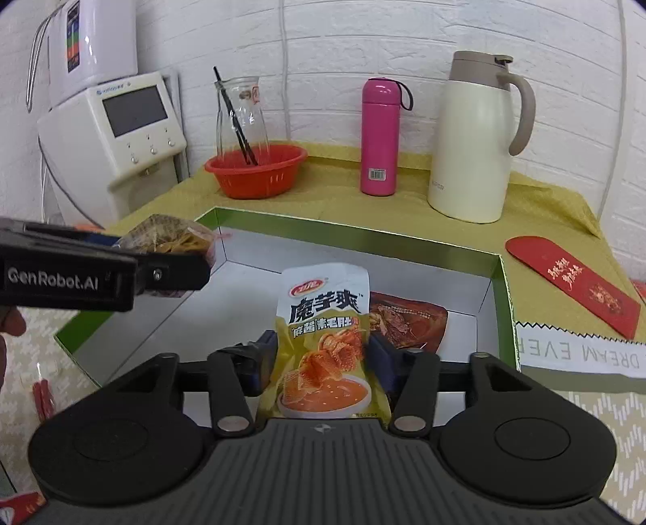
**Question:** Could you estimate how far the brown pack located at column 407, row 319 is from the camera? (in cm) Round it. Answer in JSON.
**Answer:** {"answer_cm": 23}

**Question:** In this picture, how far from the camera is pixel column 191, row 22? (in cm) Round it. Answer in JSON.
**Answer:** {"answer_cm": 48}

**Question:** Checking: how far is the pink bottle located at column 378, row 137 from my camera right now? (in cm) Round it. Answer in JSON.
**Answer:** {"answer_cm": 45}

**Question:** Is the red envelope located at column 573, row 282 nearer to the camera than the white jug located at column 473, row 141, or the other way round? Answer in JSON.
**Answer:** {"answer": "red envelope"}

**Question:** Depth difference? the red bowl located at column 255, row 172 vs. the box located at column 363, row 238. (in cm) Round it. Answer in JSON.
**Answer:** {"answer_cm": 20}

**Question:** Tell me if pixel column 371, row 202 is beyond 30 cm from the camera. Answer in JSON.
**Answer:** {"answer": true}

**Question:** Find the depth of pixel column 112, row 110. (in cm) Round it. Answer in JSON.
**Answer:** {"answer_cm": 45}

